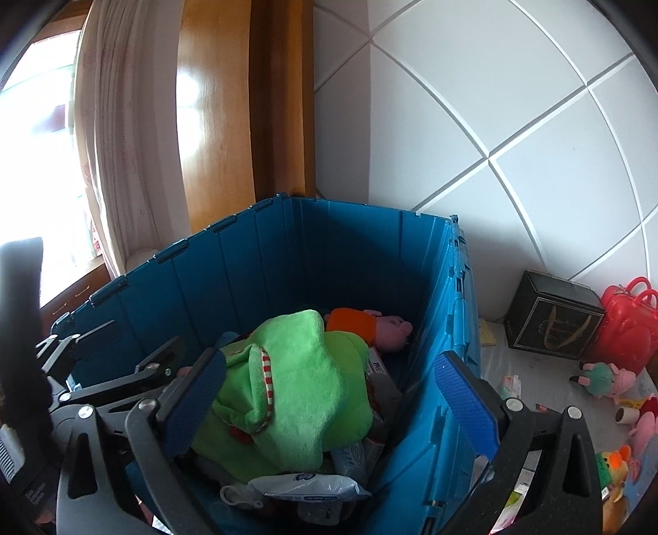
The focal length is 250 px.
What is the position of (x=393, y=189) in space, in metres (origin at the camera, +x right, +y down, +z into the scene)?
(0.163, -0.219, 0.590)

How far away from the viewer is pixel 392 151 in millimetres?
543

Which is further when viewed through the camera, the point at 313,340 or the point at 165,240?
the point at 165,240

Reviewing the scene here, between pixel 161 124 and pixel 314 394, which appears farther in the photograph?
pixel 161 124

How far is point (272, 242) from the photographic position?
539 mm

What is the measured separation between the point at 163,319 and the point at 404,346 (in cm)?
46.2

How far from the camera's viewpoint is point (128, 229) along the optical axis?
0.97 meters

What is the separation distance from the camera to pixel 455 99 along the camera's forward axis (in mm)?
416

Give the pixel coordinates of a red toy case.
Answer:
(625, 325)

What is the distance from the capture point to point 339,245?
0.58 metres

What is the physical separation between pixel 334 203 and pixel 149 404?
524mm

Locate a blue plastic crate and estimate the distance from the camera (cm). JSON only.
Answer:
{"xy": [230, 272], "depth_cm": 43.7}

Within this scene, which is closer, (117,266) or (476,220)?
(476,220)

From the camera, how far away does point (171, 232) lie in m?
1.08

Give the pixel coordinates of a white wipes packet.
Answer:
(304, 490)

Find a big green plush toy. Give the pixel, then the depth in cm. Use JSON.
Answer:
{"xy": [296, 383], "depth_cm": 21.0}

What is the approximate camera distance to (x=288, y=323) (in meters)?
0.26

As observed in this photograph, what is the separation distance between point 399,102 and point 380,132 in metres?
0.09

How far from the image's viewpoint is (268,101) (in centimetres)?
48.6

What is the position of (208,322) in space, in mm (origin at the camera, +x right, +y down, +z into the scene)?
(-207, 76, 399)

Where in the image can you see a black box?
(551, 317)

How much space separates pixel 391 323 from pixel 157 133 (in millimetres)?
1241
